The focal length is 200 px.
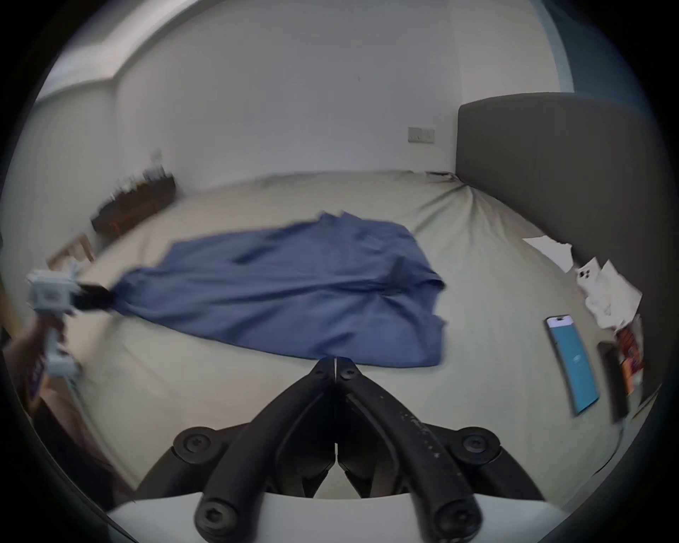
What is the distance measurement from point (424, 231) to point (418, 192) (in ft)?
1.22

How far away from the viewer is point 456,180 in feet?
3.21

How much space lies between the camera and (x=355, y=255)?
0.35 meters

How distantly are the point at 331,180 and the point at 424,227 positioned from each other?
2.176ft

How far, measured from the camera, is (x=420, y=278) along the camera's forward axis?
0.29m

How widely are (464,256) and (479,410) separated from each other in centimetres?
28.9

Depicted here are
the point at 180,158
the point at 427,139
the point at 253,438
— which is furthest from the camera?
the point at 180,158

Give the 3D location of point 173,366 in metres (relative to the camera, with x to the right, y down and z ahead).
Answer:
(-0.216, 0.122, 0.182)

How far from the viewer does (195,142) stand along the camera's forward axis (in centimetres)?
108.5

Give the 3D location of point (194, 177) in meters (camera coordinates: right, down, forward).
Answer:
(-1.200, -0.783, 1.259)

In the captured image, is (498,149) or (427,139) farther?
(427,139)

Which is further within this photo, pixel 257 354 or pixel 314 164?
pixel 314 164

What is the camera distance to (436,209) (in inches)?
21.79

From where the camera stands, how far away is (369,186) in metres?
0.81

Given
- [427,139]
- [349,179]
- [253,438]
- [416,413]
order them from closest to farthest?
[253,438], [416,413], [349,179], [427,139]

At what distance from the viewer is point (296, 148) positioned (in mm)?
1142

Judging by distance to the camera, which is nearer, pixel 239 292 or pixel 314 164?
pixel 239 292

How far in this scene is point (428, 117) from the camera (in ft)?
3.07

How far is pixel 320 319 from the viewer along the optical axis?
0.802 feet

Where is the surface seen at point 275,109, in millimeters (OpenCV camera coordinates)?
(-415, -1056, 979)

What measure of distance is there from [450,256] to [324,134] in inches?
45.62

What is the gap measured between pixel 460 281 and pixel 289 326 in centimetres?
27.1

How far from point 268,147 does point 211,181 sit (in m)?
0.57
